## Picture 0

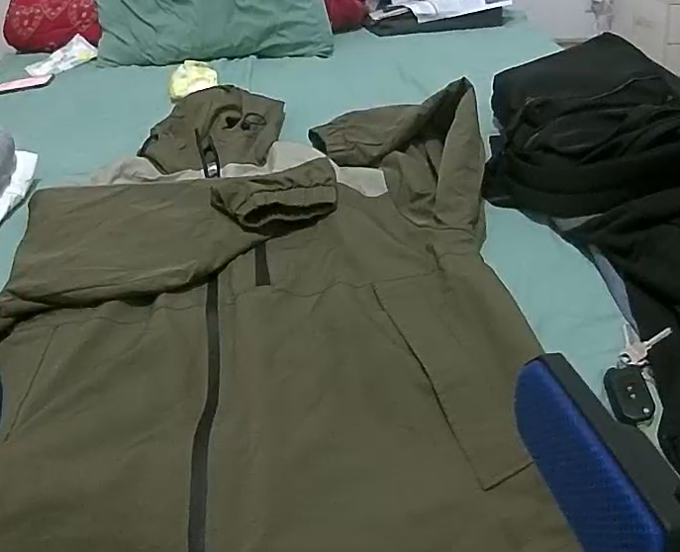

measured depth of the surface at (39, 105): 118.0 cm
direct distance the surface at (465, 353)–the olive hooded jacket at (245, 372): 18.3 cm
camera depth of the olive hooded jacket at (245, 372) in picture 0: 50.3 cm
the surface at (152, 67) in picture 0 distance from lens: 132.7 cm
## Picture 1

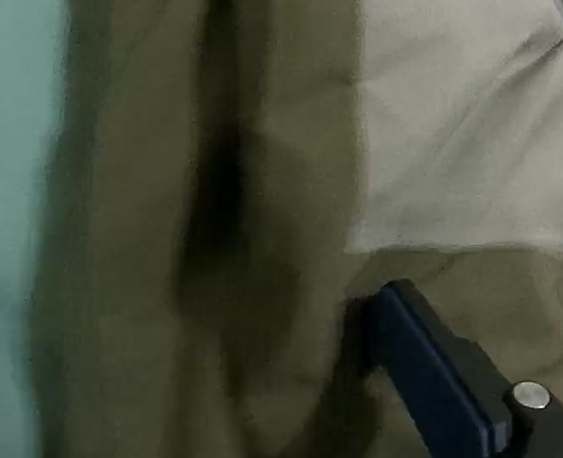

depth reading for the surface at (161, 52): 11.6 cm
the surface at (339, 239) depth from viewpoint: 11.7 cm
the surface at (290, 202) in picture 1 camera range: 11.3 cm
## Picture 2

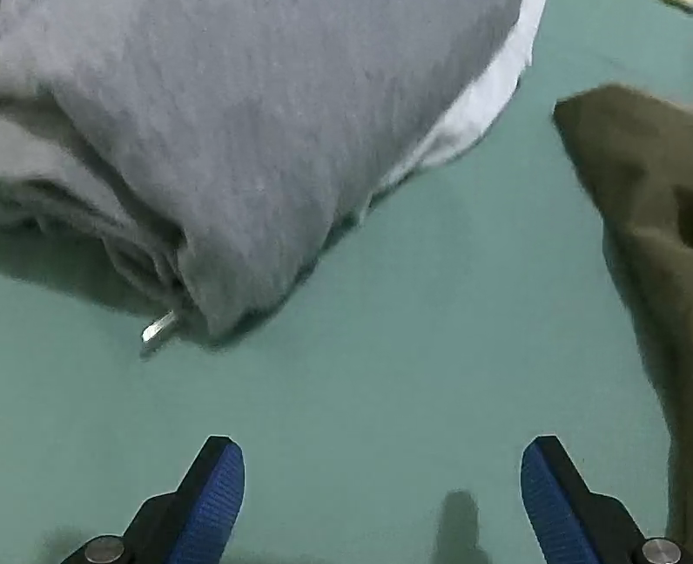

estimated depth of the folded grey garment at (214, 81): 13.4 cm
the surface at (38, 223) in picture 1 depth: 11.8 cm
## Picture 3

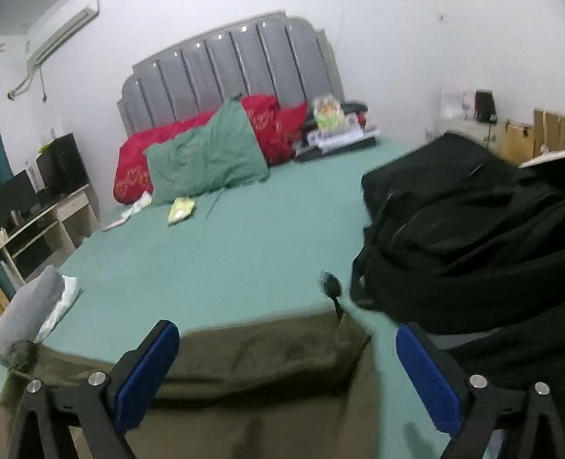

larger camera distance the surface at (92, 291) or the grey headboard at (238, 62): The grey headboard at (238, 62)
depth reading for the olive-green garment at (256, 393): 22.2 cm
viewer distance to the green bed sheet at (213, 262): 51.5 cm
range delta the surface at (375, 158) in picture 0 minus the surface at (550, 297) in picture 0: 18.7 cm
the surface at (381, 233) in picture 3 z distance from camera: 31.7 cm
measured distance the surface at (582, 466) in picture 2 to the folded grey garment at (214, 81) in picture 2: 15.8 cm
